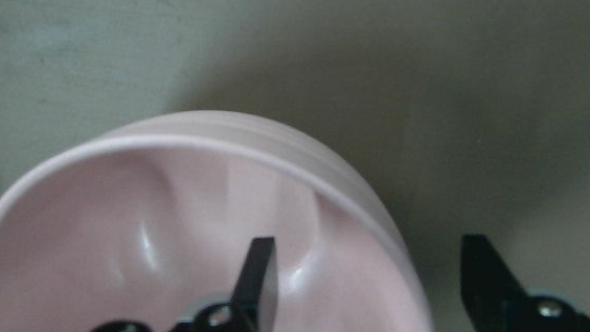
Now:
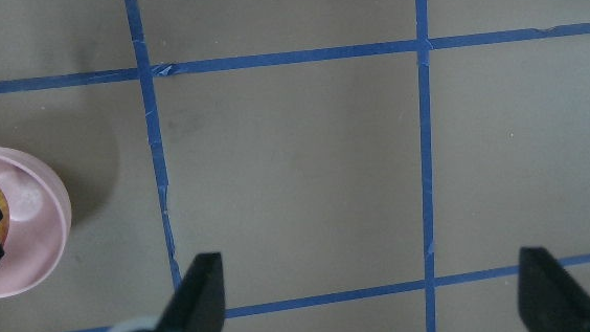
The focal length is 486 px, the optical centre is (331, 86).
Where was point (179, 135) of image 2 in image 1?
[23, 59]
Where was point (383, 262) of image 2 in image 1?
out of view
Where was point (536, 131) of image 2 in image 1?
out of view
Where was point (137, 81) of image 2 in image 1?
out of view
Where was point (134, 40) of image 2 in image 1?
out of view
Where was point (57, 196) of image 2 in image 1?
out of view
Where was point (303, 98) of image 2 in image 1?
[354, 40]
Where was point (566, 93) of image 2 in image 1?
out of view
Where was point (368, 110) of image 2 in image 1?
[524, 113]
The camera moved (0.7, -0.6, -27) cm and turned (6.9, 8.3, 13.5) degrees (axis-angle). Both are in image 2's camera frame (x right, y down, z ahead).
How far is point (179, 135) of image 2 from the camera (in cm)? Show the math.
Same point in image 1: (23, 59)
Lens distortion: small
Corrected for the turn = (23, 59) rotated by (-6.9, -8.3, -13.5) degrees = (-80, 208)
Parallax in x = -80 - 179 = -259 px
Pixels from centre = -80 - 331 = -411 px
Depth = (focal length * move right - pixels from centre * move ahead) / parallax = (486 * 0.7 - (-411) * (-27)) / (-259) = (340.2 - 11097) / (-259) = -10756.8 / (-259) = 41.5 cm
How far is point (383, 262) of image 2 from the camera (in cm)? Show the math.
Same point in image 1: out of view, so can't triangulate
Depth by eye: about 46.6 cm
